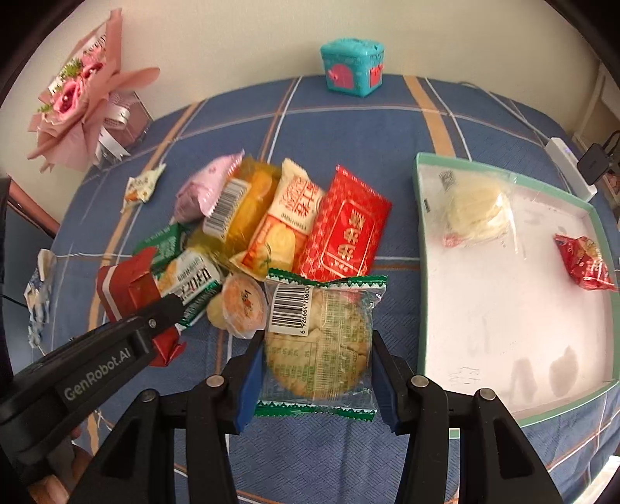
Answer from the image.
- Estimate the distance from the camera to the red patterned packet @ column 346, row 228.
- approx. 17.6 cm
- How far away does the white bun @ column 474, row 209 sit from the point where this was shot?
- approx. 14.6 cm
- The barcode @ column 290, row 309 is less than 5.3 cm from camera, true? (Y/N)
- N
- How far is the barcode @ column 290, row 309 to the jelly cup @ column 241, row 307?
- approx. 6.9 cm
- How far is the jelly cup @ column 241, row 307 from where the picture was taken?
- approx. 16.3 cm
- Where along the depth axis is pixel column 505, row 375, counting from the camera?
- approx. 13.4 cm
